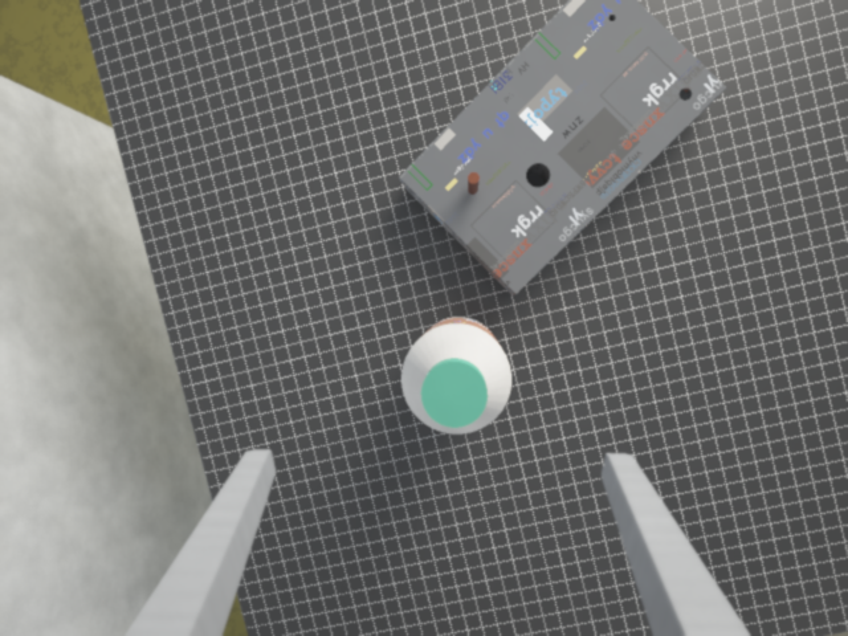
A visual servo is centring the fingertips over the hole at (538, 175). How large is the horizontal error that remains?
12.3 cm.
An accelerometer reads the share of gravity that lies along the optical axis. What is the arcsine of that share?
85 degrees.
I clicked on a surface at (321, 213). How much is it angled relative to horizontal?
0 degrees.
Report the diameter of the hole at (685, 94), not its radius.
0.8 cm.
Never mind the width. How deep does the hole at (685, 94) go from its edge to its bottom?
0.5 cm.
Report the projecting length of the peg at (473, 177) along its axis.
3.2 cm.
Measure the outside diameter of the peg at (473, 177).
0.7 cm.
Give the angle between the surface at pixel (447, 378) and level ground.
0 degrees.
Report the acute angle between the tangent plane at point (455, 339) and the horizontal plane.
59 degrees.
